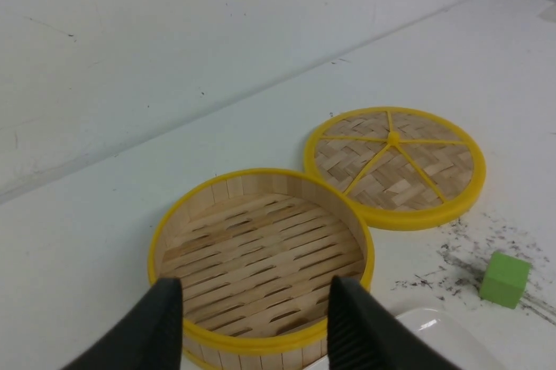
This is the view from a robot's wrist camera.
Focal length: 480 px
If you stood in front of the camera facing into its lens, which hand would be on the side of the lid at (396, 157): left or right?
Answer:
left
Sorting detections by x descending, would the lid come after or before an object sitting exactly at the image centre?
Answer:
before
